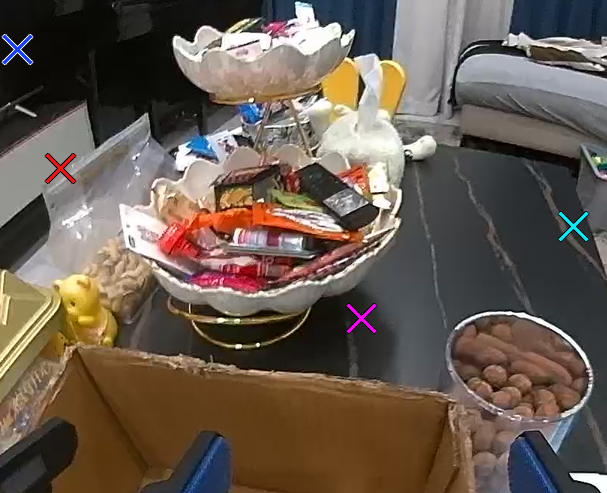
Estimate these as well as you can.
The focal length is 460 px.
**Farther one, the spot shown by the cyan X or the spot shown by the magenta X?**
The spot shown by the cyan X.

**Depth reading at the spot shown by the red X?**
144.4 centimeters.

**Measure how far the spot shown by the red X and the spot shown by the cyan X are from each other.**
152.2 centimeters.

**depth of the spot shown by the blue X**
137.5 centimeters.

